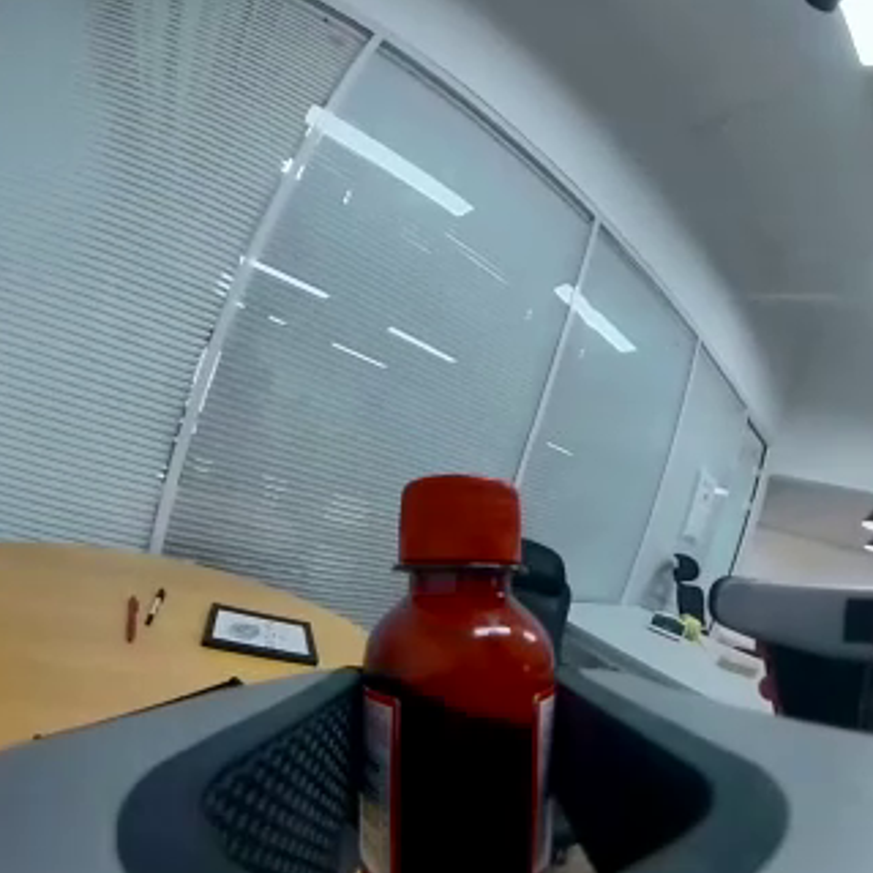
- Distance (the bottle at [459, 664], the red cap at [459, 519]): 2.8 cm
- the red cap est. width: 2.5 cm
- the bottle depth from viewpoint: 7.4 cm
